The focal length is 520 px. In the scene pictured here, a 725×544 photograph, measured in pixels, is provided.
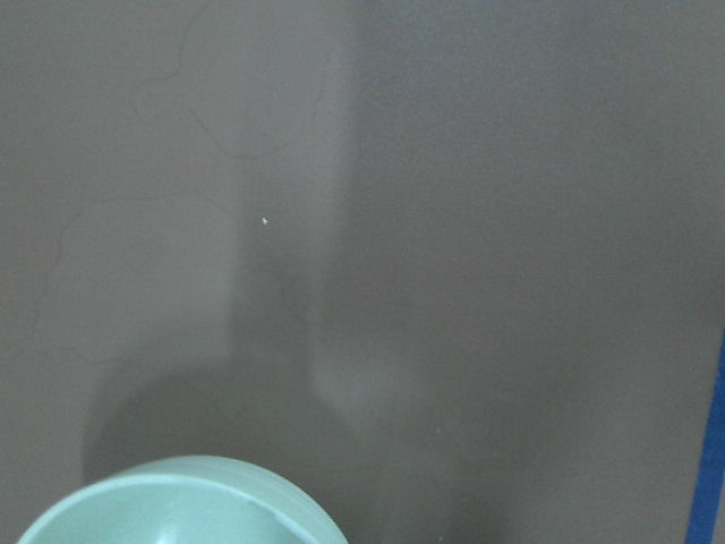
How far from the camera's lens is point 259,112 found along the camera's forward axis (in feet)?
0.70

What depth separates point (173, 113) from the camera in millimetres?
216

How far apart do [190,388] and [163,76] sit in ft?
0.43

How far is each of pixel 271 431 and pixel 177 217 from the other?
0.10m

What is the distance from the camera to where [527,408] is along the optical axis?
21.0 cm

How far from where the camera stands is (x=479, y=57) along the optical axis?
202mm

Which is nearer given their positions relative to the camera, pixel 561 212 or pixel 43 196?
pixel 561 212

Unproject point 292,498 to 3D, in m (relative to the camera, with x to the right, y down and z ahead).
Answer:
(-0.025, 0.080, 0.184)

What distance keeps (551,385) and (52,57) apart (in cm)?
24.7

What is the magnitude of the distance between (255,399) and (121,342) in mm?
63

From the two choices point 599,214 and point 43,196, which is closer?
point 599,214

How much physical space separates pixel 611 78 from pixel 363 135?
0.317 ft

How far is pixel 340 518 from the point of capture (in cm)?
22.0

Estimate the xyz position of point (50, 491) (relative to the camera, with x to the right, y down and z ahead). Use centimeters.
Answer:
(-14.0, 9.9, 23.4)

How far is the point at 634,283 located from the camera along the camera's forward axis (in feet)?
0.66

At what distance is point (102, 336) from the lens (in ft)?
0.74

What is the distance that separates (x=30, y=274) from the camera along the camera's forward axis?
0.746 ft

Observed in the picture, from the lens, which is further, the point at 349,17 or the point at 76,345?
the point at 76,345

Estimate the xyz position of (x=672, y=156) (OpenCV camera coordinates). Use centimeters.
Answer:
(11.7, -4.3, 19.8)

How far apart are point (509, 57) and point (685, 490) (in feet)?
0.60

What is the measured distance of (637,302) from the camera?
0.20 m
